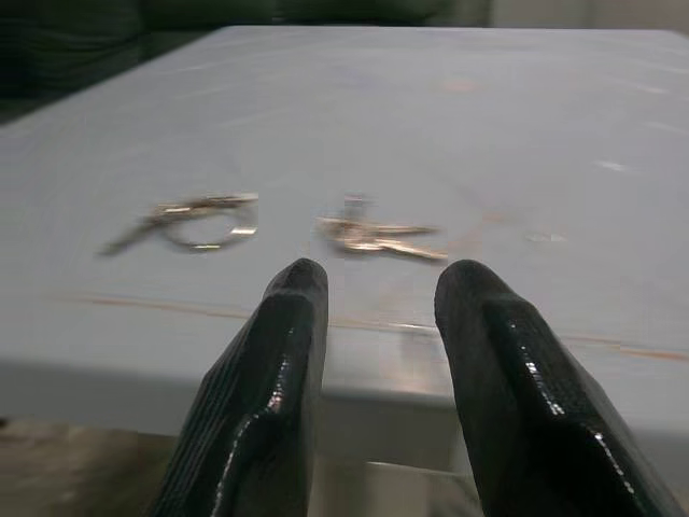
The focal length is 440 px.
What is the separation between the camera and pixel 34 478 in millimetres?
855

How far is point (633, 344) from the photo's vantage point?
0.150m

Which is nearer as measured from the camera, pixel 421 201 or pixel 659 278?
pixel 659 278

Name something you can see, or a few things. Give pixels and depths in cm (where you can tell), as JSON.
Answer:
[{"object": "ring", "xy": [200, 221]}, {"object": "keys", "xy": [376, 236], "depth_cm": 20.9}]

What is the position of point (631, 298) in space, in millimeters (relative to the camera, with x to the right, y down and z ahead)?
(112, 19, 170)

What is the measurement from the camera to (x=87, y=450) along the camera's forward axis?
2.937 ft

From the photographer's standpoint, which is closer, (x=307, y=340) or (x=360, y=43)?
(x=307, y=340)

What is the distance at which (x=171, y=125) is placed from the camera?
13.76 inches

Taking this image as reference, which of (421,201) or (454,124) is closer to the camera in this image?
(421,201)

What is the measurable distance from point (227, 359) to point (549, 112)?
1.273 feet

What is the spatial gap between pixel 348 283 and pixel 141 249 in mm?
98

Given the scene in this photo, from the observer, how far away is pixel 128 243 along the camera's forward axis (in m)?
0.204

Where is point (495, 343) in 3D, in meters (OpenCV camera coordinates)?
(0.024, 0.015, 0.069)

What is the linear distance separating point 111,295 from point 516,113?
1.121 ft

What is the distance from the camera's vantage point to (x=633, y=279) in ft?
0.591

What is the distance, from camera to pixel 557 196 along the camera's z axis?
243 mm

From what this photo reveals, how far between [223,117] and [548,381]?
355mm

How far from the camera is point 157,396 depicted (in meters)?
0.141
